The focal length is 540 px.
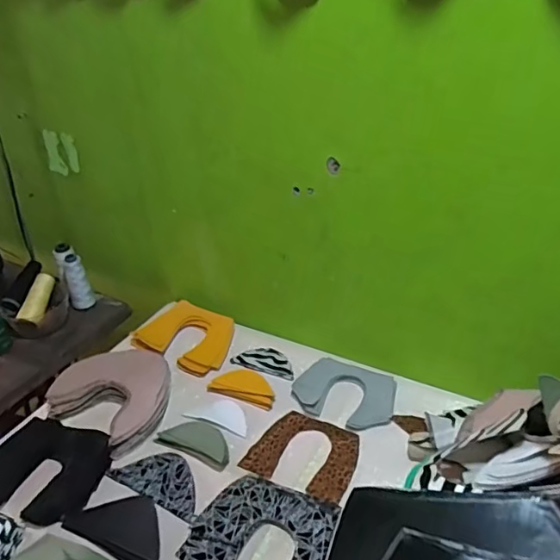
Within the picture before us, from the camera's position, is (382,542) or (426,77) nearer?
(382,542)

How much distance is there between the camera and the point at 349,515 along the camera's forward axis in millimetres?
375

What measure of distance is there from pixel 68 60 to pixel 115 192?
0.238 m

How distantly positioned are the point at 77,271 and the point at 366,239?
1.909 feet

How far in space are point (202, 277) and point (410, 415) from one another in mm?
447

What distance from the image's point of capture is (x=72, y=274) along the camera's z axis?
104.0 cm

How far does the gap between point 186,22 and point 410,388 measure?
0.621 meters

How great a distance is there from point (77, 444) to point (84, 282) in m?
0.376

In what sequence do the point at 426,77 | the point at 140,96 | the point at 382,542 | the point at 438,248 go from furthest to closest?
the point at 140,96, the point at 438,248, the point at 426,77, the point at 382,542

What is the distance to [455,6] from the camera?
1.873 feet

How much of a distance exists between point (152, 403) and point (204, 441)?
0.120 metres

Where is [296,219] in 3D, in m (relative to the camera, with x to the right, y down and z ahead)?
(0.026, -0.092, 0.820)

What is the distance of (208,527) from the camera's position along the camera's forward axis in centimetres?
65.6

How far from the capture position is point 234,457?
0.749m

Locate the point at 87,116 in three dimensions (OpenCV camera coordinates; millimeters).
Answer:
(-341, -289, 956)

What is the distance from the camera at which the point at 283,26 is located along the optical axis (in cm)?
67.6

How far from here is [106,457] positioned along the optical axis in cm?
75.7

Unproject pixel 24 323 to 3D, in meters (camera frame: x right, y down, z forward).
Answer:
(-0.463, 0.079, 0.978)

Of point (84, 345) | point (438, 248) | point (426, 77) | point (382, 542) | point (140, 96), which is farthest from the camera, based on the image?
point (84, 345)

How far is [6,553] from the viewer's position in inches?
25.34

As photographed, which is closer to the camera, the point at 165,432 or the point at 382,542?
the point at 382,542

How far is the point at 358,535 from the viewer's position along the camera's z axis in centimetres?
37.3

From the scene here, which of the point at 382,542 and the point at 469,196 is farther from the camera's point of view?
the point at 469,196
